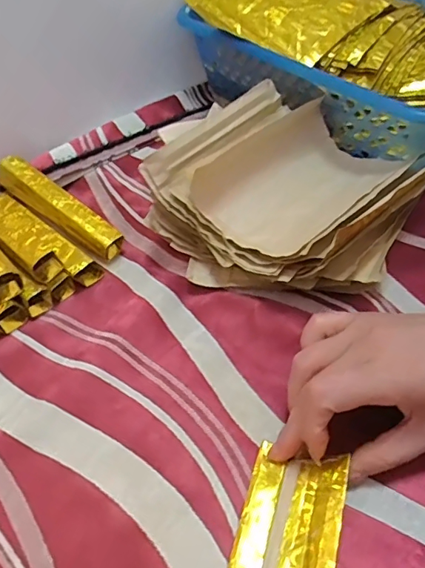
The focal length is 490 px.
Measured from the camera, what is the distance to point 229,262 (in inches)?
13.61

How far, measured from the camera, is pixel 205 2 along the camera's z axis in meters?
0.498

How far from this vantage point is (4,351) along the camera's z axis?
1.133 ft

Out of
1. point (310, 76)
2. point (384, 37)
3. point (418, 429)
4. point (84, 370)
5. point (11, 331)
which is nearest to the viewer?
point (418, 429)

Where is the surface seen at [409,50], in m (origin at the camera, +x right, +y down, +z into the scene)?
(0.186, -0.219, 0.472)

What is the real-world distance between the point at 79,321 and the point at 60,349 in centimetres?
2.7

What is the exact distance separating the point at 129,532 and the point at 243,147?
261mm

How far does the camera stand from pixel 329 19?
0.453 metres

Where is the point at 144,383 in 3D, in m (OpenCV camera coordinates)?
(-0.045, 0.065, 0.319)

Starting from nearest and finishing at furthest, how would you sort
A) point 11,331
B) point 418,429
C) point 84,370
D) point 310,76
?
point 418,429 < point 84,370 < point 11,331 < point 310,76

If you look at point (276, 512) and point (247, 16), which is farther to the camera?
point (247, 16)

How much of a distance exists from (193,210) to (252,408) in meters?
0.147

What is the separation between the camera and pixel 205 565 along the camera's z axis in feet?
0.801

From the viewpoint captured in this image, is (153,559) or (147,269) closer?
(153,559)

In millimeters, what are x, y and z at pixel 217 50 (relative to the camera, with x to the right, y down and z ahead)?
(4, -226, 487)

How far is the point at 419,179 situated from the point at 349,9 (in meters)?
0.208

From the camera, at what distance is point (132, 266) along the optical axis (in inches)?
15.32

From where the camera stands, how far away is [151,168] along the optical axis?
1.153 ft

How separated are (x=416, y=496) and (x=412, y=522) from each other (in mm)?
14

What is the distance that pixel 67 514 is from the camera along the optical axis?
0.266 meters

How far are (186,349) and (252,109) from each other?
0.670 feet

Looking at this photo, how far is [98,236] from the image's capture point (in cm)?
39.0
